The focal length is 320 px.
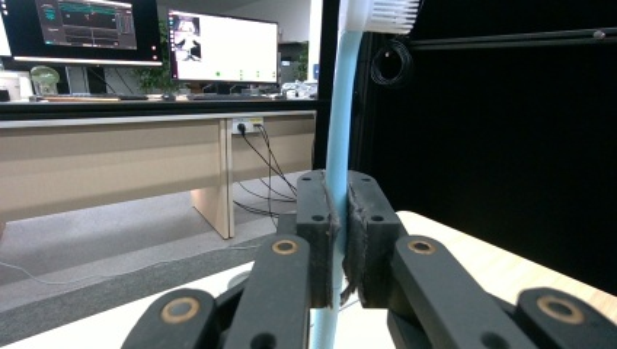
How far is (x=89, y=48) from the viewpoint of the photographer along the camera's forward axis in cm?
155.0

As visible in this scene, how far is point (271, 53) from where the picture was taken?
191.3cm

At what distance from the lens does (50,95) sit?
1.389 metres

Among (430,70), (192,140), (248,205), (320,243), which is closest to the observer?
(320,243)

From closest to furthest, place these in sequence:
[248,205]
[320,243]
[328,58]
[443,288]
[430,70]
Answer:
[443,288] → [320,243] → [430,70] → [328,58] → [248,205]

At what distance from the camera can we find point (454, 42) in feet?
3.602

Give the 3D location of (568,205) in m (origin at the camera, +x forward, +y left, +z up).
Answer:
(0.946, -0.785, -0.093)

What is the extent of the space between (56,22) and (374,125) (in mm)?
1540

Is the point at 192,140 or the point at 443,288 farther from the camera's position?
the point at 192,140

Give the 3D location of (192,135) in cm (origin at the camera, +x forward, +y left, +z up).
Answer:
(149.8, 54.9, 18.5)

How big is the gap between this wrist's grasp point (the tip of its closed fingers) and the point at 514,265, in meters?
0.478

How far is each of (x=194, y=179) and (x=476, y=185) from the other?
1.257 meters

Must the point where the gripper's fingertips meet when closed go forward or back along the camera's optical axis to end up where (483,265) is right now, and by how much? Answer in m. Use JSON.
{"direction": "forward", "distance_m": 0.350}

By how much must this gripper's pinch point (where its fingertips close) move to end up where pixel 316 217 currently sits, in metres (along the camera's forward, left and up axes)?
(-0.031, 0.007, -0.004)

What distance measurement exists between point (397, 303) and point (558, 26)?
3.886ft

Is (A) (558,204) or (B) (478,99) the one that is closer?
(A) (558,204)

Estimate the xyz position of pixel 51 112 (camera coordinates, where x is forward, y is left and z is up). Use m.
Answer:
(0.782, 0.641, 0.156)

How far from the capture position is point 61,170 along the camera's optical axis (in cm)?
123.1

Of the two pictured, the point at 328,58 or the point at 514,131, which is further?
the point at 328,58

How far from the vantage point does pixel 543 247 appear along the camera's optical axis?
3.316 ft

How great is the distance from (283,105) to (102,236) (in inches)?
51.91

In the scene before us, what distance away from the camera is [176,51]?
5.379 feet

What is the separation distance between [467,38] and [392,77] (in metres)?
0.296

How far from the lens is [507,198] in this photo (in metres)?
1.072

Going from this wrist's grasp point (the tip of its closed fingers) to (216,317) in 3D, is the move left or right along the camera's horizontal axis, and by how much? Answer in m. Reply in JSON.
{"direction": "left", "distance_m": 0.027}

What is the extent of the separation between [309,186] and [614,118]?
3.678 ft

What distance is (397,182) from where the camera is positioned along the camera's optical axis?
4.566ft
